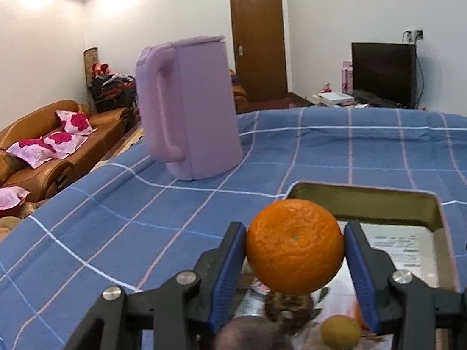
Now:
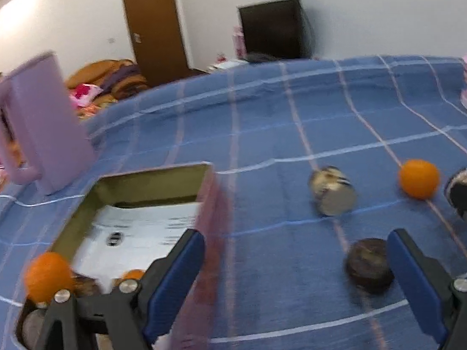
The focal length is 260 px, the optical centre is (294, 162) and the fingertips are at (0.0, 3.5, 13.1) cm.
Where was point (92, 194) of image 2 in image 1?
[291, 197]
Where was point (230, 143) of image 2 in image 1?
[407, 177]
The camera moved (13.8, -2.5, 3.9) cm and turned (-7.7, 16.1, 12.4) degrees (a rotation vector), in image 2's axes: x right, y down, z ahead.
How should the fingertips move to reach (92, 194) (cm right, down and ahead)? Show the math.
In image 1: (291, 197)
Lens distortion: too large to triangulate
Depth by eye ≈ 20.8 cm
Right of the camera ≈ -21.0 cm
Down from the camera ≈ 3.3 cm
Offset = (right, down, depth) - fingertips = (-21.0, 3.3, 20.8) - (0.0, 3.5, 13.1) = (-21.0, -0.2, 7.7) cm
If I closed now, would that point be between the fingertips? no
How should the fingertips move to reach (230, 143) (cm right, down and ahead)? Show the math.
In image 1: (407, 177)
Lens distortion: too large to triangulate
Depth by eye ≈ 33.4 cm
Right of the camera ≈ -8.4 cm
Down from the camera ≈ -2.5 cm
Offset = (right, down, depth) - fingertips = (-8.4, -2.5, 33.4) - (0.0, 3.5, 13.1) = (-8.4, -6.0, 20.3) cm
If I closed now, would that point be between the fingertips? no
